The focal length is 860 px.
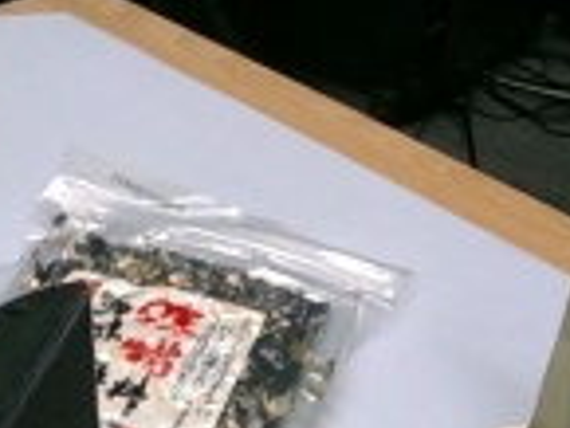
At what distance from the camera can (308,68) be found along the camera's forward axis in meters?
1.898

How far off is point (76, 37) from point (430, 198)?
29.9 centimetres

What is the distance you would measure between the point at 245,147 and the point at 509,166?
1340 mm

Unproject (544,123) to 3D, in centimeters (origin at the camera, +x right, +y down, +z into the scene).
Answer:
(57.9, -19.9, 193.1)

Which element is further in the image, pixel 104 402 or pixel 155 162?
pixel 155 162

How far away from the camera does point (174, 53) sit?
0.668 meters

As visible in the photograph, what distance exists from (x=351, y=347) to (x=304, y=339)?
0.090 feet

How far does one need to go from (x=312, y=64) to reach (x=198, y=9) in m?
0.321

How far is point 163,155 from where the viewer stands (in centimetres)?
52.6

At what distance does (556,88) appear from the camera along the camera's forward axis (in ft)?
6.774

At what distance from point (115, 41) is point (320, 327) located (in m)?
0.343

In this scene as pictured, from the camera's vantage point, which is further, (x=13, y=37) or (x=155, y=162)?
(x=13, y=37)

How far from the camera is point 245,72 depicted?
650mm

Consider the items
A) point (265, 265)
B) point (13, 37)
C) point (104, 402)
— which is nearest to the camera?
point (104, 402)

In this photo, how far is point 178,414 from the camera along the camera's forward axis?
0.343 m

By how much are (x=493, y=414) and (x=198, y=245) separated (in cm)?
16.7

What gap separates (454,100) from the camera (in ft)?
6.500

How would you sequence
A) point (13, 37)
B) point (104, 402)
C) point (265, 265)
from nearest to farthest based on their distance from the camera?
point (104, 402) < point (265, 265) < point (13, 37)

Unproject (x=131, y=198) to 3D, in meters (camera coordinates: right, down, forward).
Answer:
(-0.082, -0.008, 0.459)

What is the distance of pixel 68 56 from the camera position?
62.4cm

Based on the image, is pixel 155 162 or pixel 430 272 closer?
pixel 430 272

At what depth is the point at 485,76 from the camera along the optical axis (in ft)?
6.805

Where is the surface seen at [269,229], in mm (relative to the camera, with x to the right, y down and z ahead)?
(-8, 9, 452)
